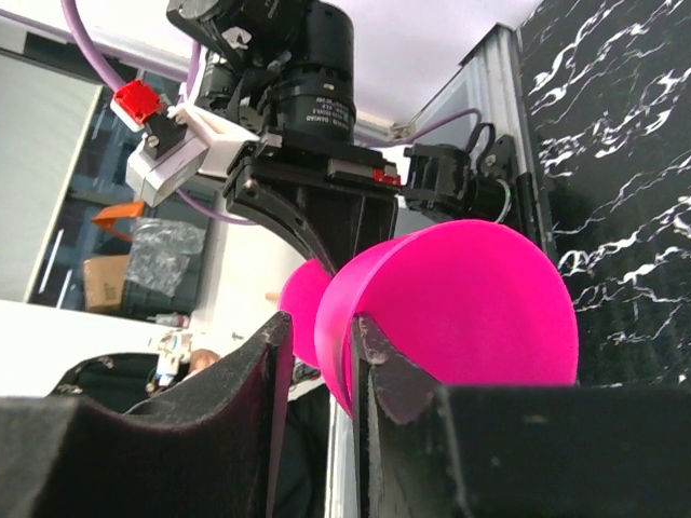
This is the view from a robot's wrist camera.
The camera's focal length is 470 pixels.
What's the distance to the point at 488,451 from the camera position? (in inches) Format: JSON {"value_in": 1.2}
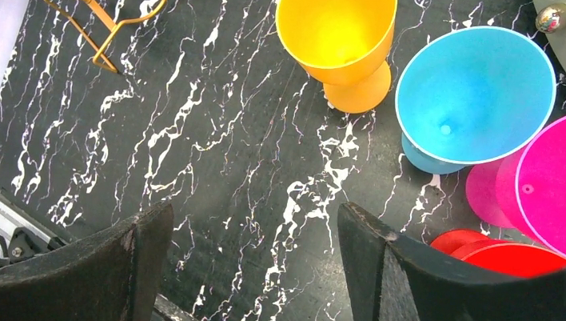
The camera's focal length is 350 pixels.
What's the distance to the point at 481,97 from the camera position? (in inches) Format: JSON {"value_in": 10.8}
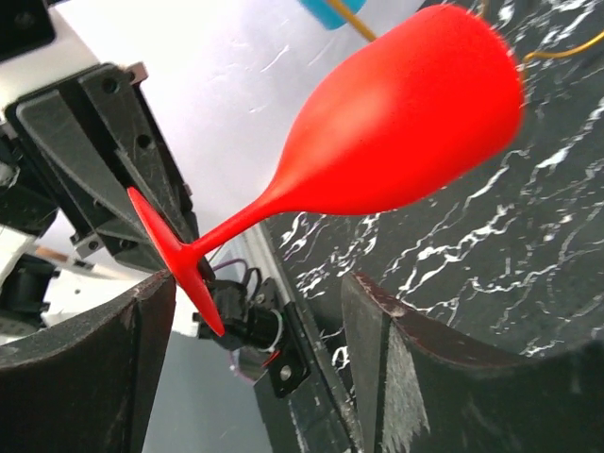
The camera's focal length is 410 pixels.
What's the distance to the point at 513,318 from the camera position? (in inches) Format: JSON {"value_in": 15.6}
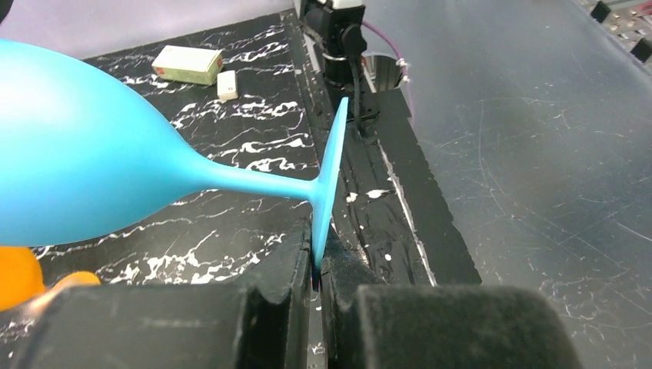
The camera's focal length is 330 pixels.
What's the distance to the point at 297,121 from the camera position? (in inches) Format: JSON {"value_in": 20.9}
